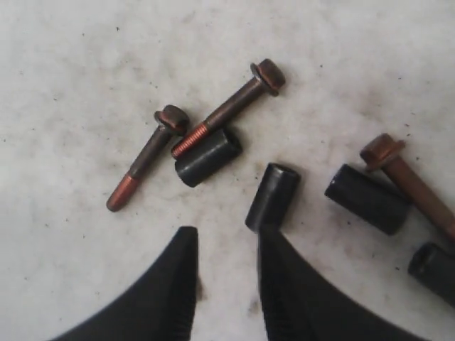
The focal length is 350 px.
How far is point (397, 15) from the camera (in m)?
0.162
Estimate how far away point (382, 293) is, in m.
0.166
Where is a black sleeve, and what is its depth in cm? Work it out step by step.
Position in the image: (271, 197)
Edge pixels: (256, 193), (288, 207)
Apparent size = √((288 − 256)² + (207 − 193)²) = 35 px
True size ≈ 1.7 cm
Distance = focal length × true size ÷ apparent size = 350 × 1.7 ÷ 35 = 17.0 cm
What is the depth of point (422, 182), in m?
0.151
